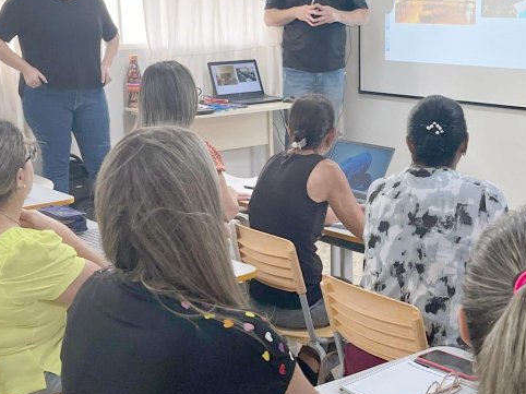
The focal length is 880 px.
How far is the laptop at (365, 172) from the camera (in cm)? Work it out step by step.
Edges: (330, 154), (393, 154)
Actual span ≈ 26.3 cm
Span in the image = 393 − 330 = 63 px
Distance = focal length × actual span ÷ span in the image = 880 × 26.3 ÷ 63 = 367.4 cm
